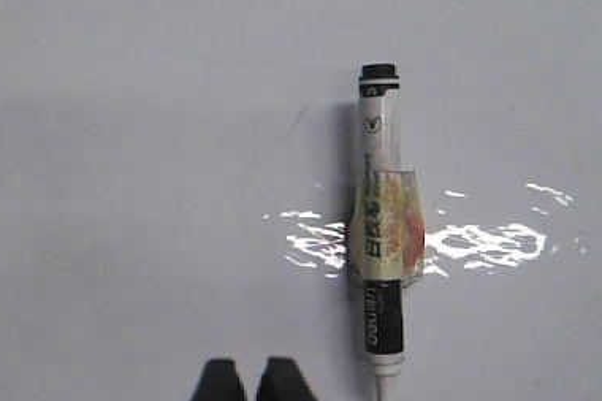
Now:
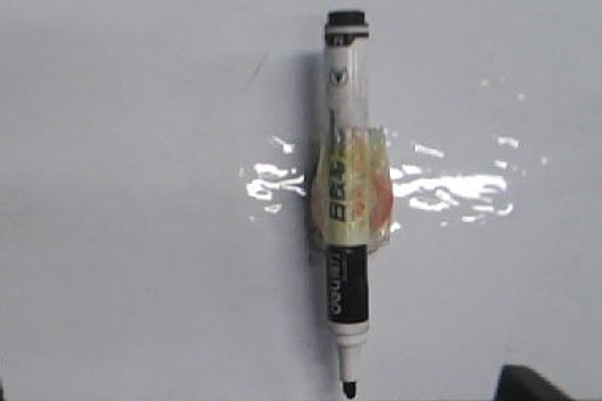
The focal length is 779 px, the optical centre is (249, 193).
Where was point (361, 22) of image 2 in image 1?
[392, 75]
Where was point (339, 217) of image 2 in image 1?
[375, 254]
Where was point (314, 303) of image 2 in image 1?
[352, 336]
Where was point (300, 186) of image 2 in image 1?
[338, 226]
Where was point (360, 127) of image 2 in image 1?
[393, 170]
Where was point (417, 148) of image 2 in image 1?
[447, 191]
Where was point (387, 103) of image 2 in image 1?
[418, 150]
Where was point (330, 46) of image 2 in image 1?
[364, 97]
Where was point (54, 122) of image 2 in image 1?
[114, 168]
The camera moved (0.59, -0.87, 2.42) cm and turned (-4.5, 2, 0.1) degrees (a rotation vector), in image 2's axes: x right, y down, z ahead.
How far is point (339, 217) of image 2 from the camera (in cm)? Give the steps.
Same point in image 1: (375, 254)
Lens distortion: small
Without the rotation = (375, 254) rotated by (4.5, -2, -0.1) degrees = (347, 192)
Disparity in y = 192 − 217 = -25 px
Pixels from centre = 192 − 193 = -1 px
Depth = (focal length × move down − pixels from centre × move ahead) / disparity = (779 × (-0.87) − (-1) × 2.42) / (-25) = (-677.73 − (-2.42)) / (-25) = -675.31 / (-25) = 27.0 cm
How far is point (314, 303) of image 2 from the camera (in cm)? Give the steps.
Same point in image 1: (352, 336)
Lens distortion: small
Without the rotation = (352, 336) rotated by (4.5, -2, -0.1) degrees = (324, 273)
Disparity in y = 273 − 303 = -30 px
Pixels from centre = 273 − 193 = 80 px
Depth = (focal length × move down − pixels from centre × move ahead) / disparity = (779 × (-0.87) − 80 × 2.42) / (-30) = (-677.73 − 193.6) / (-30) = -871.33 / (-30) = 29.0 cm
